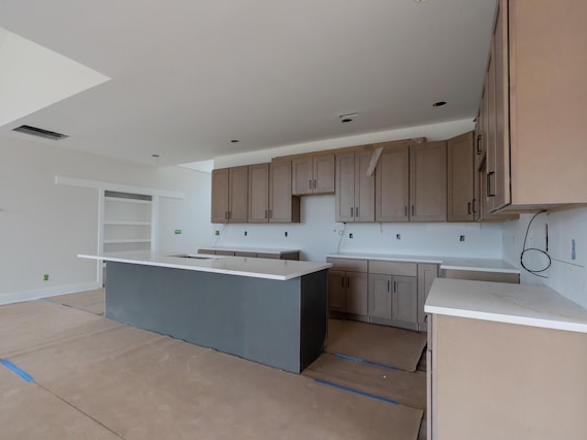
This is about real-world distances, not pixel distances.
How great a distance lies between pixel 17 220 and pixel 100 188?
4.56ft

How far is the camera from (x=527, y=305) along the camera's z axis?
1.48 m

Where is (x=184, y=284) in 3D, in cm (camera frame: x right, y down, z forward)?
(-120, 71, 340)

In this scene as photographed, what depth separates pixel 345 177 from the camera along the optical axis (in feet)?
14.7

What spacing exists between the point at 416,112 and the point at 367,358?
283 cm

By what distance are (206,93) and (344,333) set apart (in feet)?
10.1

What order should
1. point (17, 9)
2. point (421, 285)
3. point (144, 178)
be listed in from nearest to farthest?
point (17, 9) < point (421, 285) < point (144, 178)

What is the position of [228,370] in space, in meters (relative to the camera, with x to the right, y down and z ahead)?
(-0.56, 1.30, 2.69)

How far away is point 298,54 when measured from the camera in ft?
8.29

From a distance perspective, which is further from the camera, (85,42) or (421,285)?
(421,285)

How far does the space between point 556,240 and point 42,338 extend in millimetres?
4692

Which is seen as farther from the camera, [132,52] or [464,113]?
[464,113]

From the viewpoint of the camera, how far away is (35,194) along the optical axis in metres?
5.09

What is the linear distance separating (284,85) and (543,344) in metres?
2.78

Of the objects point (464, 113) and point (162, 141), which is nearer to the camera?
point (464, 113)

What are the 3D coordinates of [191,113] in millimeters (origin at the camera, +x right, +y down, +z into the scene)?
(-1254, -1305, 3814)

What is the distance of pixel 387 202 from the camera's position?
4.18m

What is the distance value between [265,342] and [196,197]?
600 centimetres

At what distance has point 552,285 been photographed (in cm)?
193

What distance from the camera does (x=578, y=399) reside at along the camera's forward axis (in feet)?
4.04

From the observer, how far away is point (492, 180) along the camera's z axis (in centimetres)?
178

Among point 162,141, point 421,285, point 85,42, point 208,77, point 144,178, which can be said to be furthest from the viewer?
point 144,178

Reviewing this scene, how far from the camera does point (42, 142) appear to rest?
202 inches
